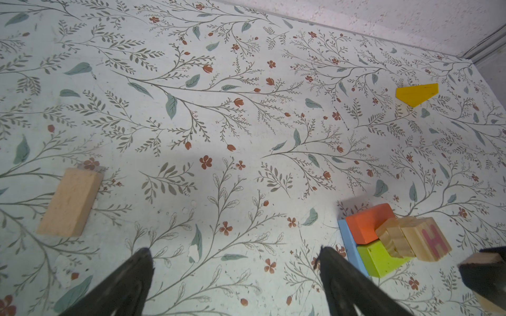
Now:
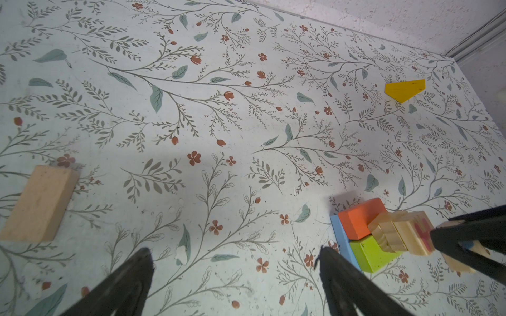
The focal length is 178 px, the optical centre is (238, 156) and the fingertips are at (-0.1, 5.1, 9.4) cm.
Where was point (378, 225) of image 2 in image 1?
[385, 230]
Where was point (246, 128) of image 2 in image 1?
[255, 134]
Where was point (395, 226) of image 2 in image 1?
[403, 232]
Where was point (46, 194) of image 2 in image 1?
[75, 194]
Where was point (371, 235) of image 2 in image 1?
[379, 240]
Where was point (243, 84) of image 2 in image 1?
[252, 91]
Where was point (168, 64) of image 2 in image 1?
[182, 73]
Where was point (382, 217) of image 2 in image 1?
[390, 222]
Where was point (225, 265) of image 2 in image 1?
[234, 264]
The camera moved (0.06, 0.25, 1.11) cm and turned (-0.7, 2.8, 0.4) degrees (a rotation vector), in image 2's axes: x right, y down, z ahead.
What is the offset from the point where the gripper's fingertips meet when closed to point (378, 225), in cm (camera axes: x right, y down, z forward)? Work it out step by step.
In image 1: (385, 230)
Lens distortion: small
Without the rotation = (385, 230) rotated by (0.7, -2.8, -0.4) degrees = (371, 224)
Shift in x = 371 - 378 = -7 px, too small to triangulate
Depth: about 19.5 cm
Right of the camera: about 15.5 cm
Down from the camera: about 7.1 cm
Offset = (right, down, depth) - fingertips = (15.5, 7.1, 19.5) - (-0.1, 5.1, 9.4) = (15.6, 2.0, 10.1) cm
Between the fingers? no
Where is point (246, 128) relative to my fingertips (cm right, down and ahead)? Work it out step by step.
In image 1: (255, 134)
Lens distortion: small
Without the rotation = (255, 134) rotated by (0.7, -2.8, -0.4) degrees = (246, 132)
Shift in y = 132 - 128 = 4 px, too small to triangulate
Depth: about 24.9 cm
Right of the camera: about 1.2 cm
Down from the camera: about -3.7 cm
Offset = (right, down, depth) - fingertips = (1.2, -3.7, 24.9) - (-0.1, 5.1, 9.4) = (1.3, -8.8, 15.5) cm
Between the fingers? no
